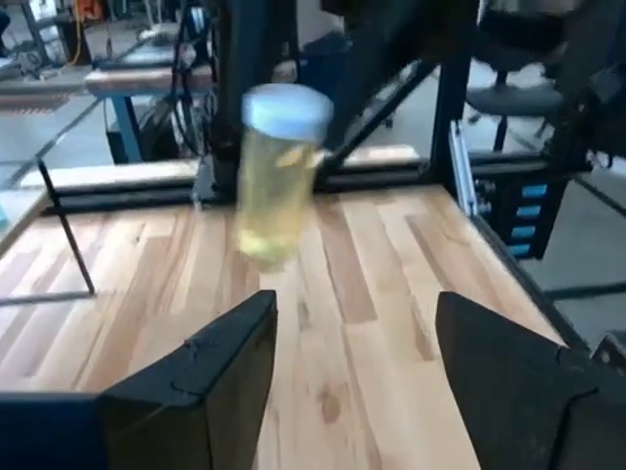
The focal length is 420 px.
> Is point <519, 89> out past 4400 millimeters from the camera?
Nope.
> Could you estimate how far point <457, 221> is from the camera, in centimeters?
Approximately 62.4 centimeters.
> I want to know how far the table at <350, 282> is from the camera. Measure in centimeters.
Roughly 52.0 centimeters from the viewpoint.
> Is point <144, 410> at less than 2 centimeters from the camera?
Nope.
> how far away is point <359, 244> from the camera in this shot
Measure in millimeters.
Estimated at 584 millimeters.
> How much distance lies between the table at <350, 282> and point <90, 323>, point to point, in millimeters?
My estimate is 301 millimeters.
